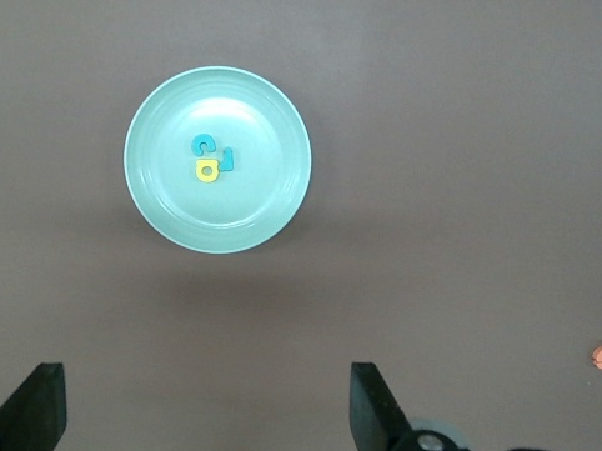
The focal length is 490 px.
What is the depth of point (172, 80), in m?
0.498
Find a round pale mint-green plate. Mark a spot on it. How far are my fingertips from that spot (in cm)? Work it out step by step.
Where the fingertips would meet: pixel (209, 373), depth ≈ 16.4 cm
Round pale mint-green plate: pixel (217, 116), depth ≈ 52.3 cm
Forward = object depth − fingertip depth = 52.3 − 16.4 = 35.9 cm
Right of the fingertips ≈ -1.3 cm
Down from the fingertips ≈ -14.2 cm
Total distance = √(forward² + right² + down²) = √(35.9² + (-1.3)² + (-14.2)²) = 38.6 cm
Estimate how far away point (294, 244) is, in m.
0.548
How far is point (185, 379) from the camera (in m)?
0.574
